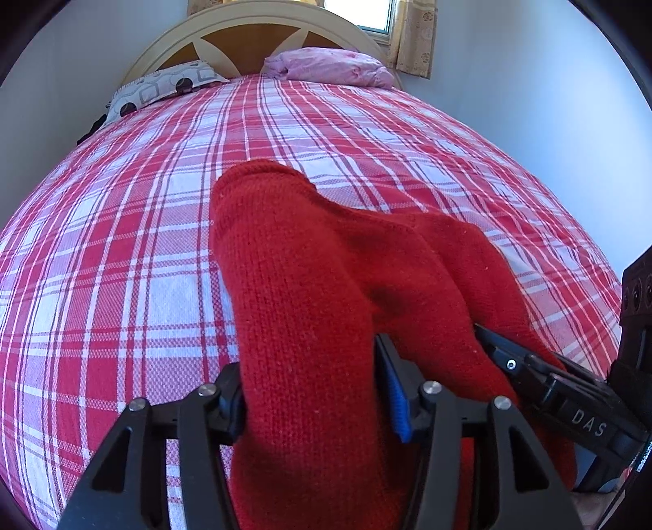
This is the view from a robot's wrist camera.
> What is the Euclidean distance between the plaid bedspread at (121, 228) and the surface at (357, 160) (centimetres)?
About 28.4 centimetres.
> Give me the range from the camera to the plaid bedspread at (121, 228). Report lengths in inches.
Close to 7.2 inches.
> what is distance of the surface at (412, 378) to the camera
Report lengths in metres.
Estimated at 0.081 metres.
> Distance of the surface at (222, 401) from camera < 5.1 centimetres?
Nope.
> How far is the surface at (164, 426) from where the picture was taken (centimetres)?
Depth: 6.1 centimetres.
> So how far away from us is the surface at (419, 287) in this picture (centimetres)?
Estimated at 13.8 centimetres.
